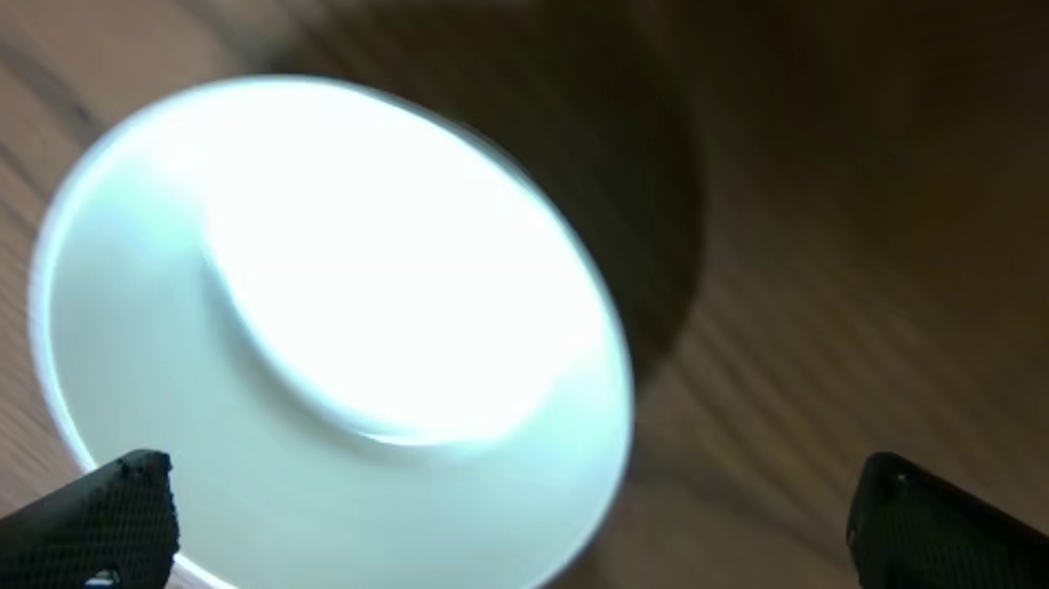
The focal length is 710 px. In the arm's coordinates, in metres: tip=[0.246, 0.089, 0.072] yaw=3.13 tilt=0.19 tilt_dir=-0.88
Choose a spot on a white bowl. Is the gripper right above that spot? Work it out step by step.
White bowl: at (363, 533)
Going straight down, the gripper lands at: (538, 283)
Offset right in the picture ≈ -0.040 m
Offset up in the picture ≈ -0.061 m
Picture right, in the arm's axes = (cos(yaw), sin(yaw)) = (cos(3.13), sin(3.13)) = (-1.000, 0.012)
Picture up, in the arm's axes = (-sin(yaw), cos(yaw)) = (-0.012, -1.000)
Move = offset right × picture right + offset up × picture up = -0.040 × (-1.000, 0.012) + (-0.061) × (-0.012, -1.000) = (0.041, 0.061) m
Goal = tip + move = (0.246, 0.089) + (0.041, 0.061) = (0.287, 0.150) m
Length of the move = √(0.041² + 0.061²) = 0.073 m
Lined up (within 0.02 m)? 0.073 ≥ 0.02, so no
